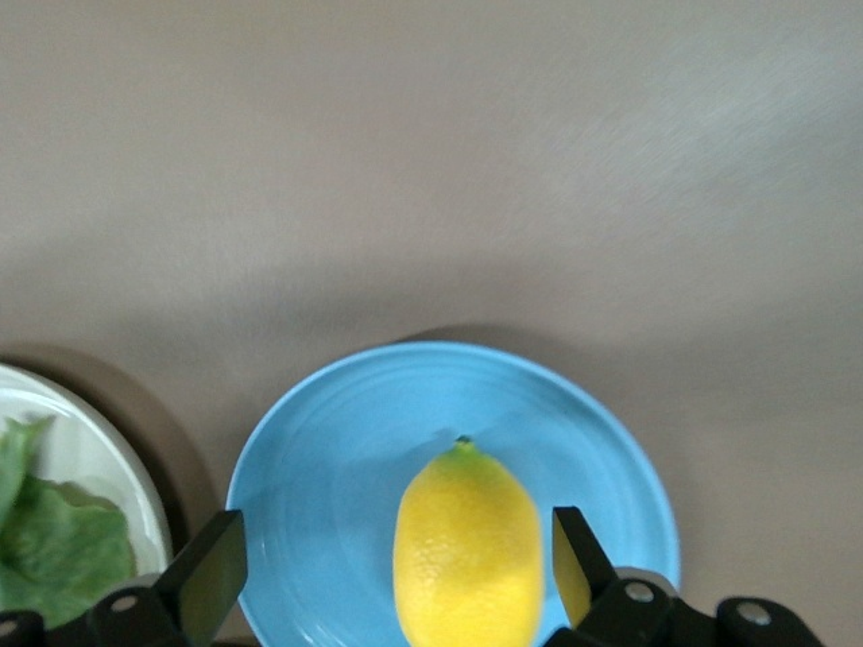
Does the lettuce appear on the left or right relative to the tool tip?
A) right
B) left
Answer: B)
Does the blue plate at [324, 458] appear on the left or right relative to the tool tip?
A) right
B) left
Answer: B)
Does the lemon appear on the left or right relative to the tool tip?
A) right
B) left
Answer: A)
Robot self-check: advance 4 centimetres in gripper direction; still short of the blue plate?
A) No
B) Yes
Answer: B)
